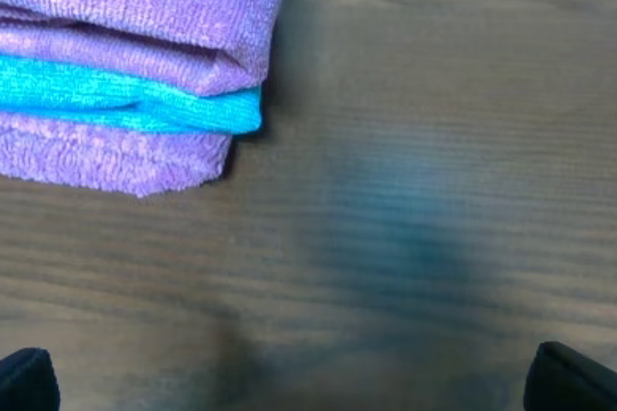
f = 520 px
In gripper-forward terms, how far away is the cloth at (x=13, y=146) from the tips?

Looks like 13.1 centimeters.

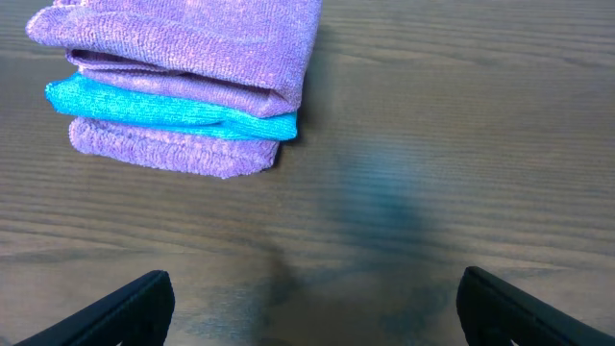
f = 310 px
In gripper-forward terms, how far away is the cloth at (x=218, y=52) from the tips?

Looks like 10.2 centimeters.

